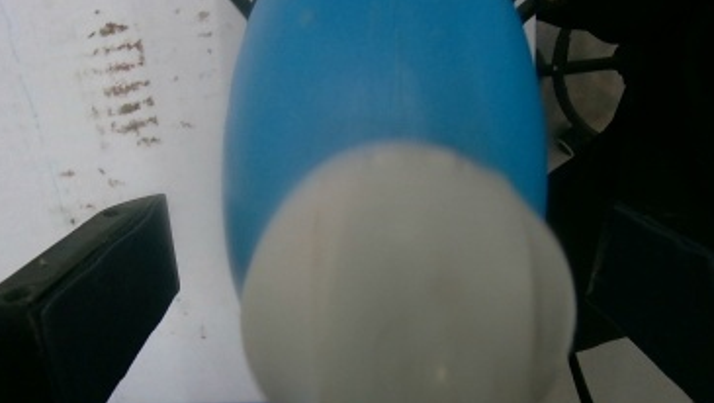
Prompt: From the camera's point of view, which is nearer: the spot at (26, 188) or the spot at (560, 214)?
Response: The spot at (26, 188)

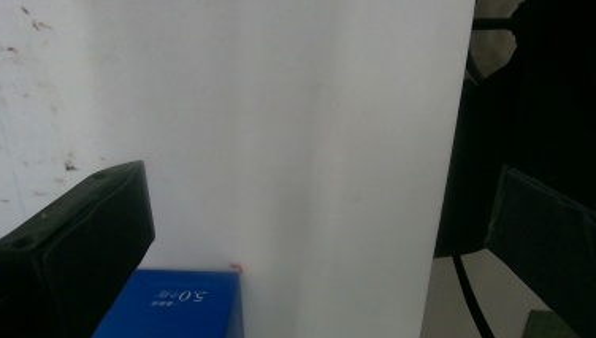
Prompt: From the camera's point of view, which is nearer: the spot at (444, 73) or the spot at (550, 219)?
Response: The spot at (550, 219)

